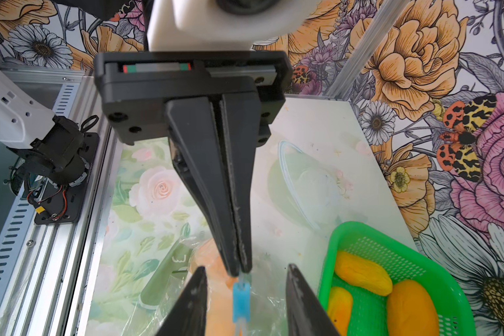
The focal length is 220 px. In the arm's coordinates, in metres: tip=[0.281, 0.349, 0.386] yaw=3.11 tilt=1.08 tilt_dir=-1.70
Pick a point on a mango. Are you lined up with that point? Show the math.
Mango: pixel (358, 271)
Spot straight below the gripper: (243, 277)
Error right in the picture ≈ 0.286 m
Error up in the picture ≈ 0.052 m
Picture right, in the arm's axes = (cos(yaw), sin(yaw)) = (cos(3.11), sin(3.11)) = (-1.000, 0.032)
Picture up, in the arm's axes = (-sin(yaw), cos(yaw)) = (-0.032, -1.000)
Move = error right * picture right + error up * picture up = 0.286 * (-1.000, 0.032) + 0.052 * (-0.032, -1.000) = (-0.288, -0.043) m
Target = tip + move = (0.281, 0.349) + (-0.288, -0.043) = (-0.007, 0.306) m
Length of the move = sqrt((-0.288)^2 + (-0.043)^2) = 0.291 m
Lined up (within 0.02 m)? 0.291 >= 0.02, so no
